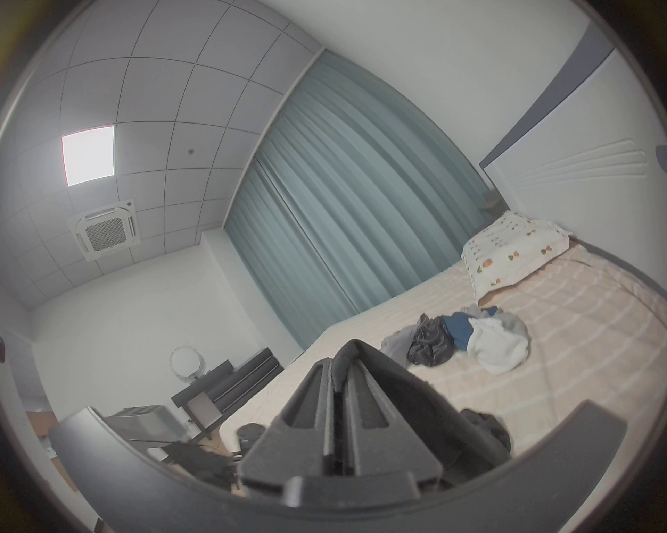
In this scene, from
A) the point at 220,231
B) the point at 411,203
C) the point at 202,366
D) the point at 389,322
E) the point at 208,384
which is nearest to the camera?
the point at 389,322

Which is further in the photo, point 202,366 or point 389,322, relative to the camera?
point 202,366

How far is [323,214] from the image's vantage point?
6.276 ft

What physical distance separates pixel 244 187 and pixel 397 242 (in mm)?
2432

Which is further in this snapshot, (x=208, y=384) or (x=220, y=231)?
(x=220, y=231)

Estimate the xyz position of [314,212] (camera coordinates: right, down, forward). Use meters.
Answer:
(-0.199, -0.612, 1.960)

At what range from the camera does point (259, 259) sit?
2843 mm

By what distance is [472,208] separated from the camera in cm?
116.9

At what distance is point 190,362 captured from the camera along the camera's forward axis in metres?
2.093

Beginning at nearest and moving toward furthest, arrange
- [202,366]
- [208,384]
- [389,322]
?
[389,322] < [208,384] < [202,366]

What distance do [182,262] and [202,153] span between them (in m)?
2.065

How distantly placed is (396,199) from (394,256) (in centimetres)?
51.7

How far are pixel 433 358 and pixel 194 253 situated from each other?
391.0 cm

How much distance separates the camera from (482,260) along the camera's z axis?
0.632 m

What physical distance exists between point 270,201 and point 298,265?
0.959 m

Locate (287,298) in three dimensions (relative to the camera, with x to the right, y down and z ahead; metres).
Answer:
(-0.698, 0.499, 2.732)

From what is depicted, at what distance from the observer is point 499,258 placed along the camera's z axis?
1.785 ft

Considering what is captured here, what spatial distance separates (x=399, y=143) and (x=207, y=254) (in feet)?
11.415

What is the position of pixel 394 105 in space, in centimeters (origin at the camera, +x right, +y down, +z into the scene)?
(53.7, -141.1, 119.1)

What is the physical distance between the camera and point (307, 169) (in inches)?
72.65

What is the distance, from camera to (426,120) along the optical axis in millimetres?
1115

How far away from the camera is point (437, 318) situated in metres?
0.535

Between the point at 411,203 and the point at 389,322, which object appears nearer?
the point at 389,322
